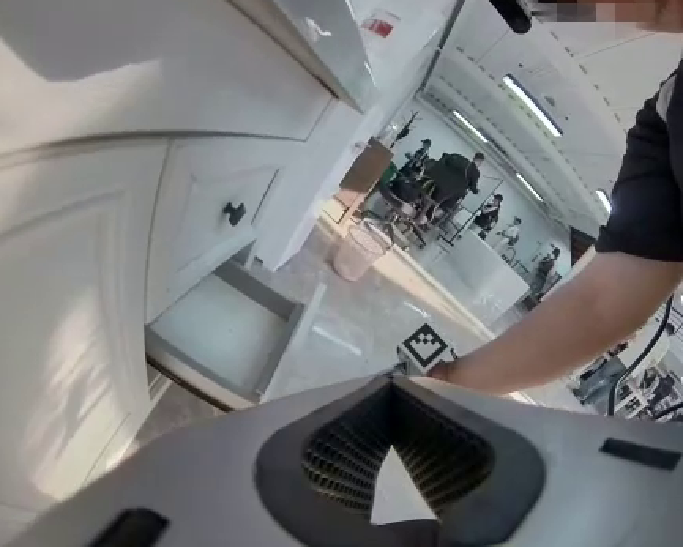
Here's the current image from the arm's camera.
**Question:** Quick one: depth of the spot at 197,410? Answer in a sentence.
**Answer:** Seen from the camera, the spot at 197,410 lies at a depth of 0.58 m.

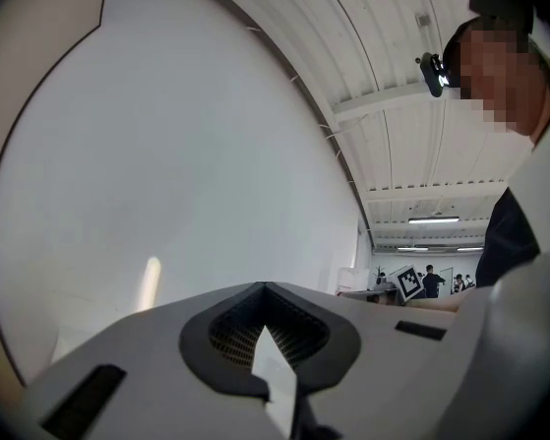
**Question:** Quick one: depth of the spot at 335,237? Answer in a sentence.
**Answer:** Seen from the camera, the spot at 335,237 lies at a depth of 1.74 m.

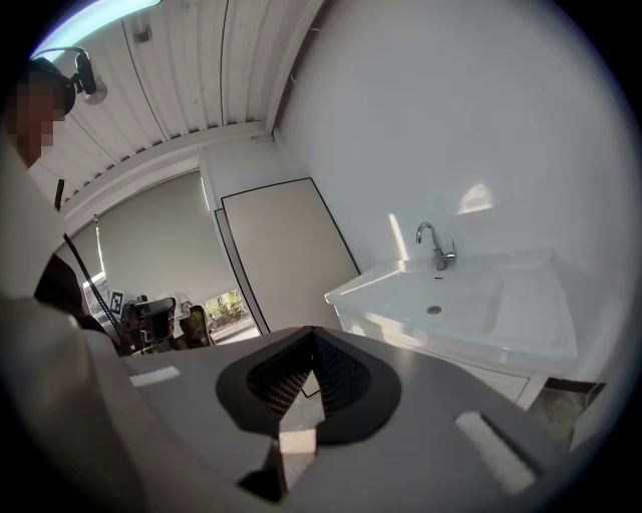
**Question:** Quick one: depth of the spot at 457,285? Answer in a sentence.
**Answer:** Seen from the camera, the spot at 457,285 lies at a depth of 0.50 m.

